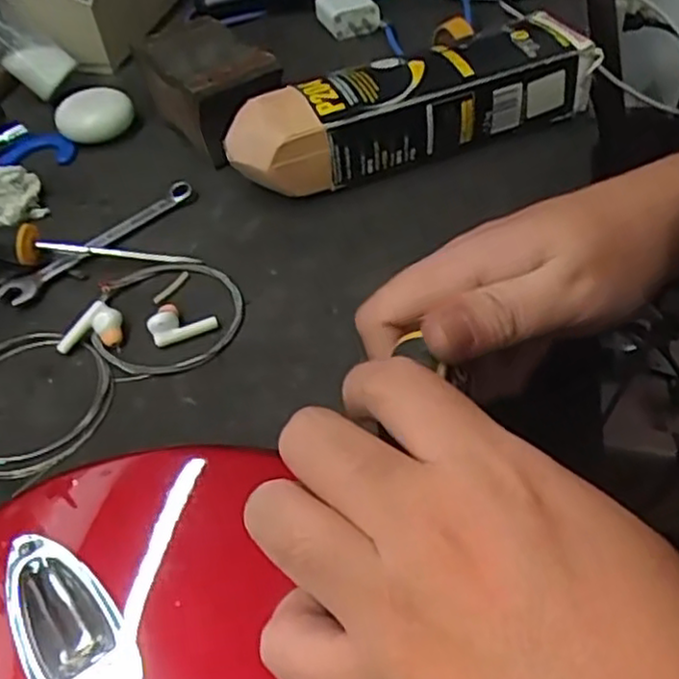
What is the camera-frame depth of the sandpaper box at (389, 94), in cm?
46.7
